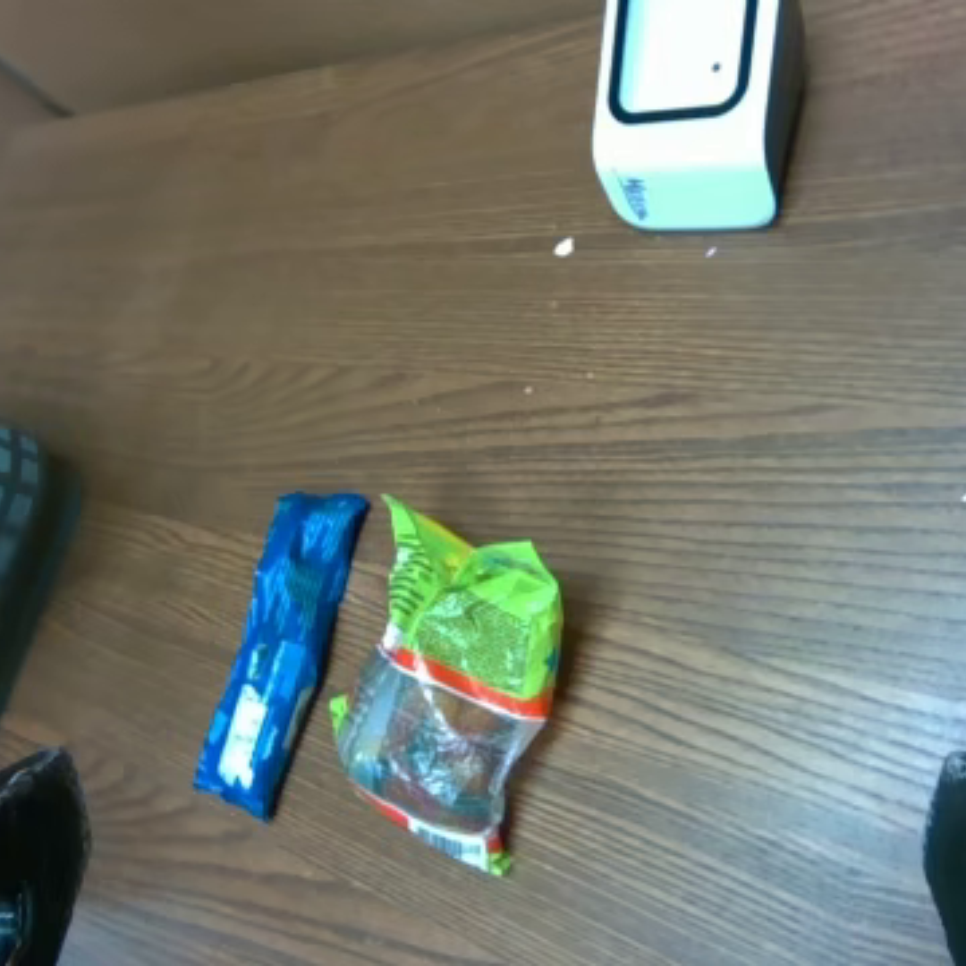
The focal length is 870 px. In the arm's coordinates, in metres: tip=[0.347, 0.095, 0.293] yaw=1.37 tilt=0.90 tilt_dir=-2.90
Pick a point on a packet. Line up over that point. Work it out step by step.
Packet: at (441, 720)
Going straight down, the gripper lands at: (862, 801)
Gap right in the image ≈ -0.173 m
Gap up in the image ≈ 0.034 m
Image right, in the arm's axes = (cos(yaw), sin(yaw)) = (cos(1.37), sin(1.37)) = (0.199, 0.980)
Image up, in the arm's axes = (-sin(yaw), cos(yaw)) = (-0.980, 0.199)
Move = gap right × image right + gap up × image up = -0.173 × (0.199, 0.980) + 0.034 × (-0.980, 0.199) = (-0.068, -0.163) m
New position = tip + move = (0.347, 0.095) + (-0.068, -0.163) = (0.279, -0.068) m
Length of the move = √((-0.068)² + (-0.163)²) = 0.177 m
Already lined up (within 0.02 m)? 0.177 ≥ 0.02, so no
